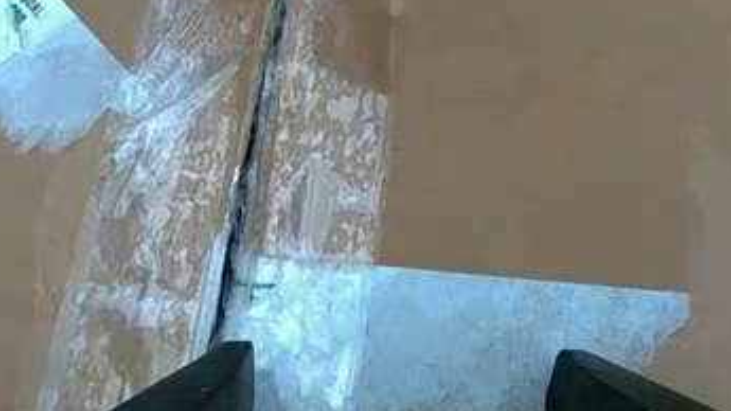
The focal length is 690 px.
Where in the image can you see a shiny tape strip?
[325,327]

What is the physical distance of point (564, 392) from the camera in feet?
0.333

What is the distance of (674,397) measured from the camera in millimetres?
84

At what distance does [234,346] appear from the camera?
0.104 m

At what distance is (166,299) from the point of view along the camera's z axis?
11.9cm
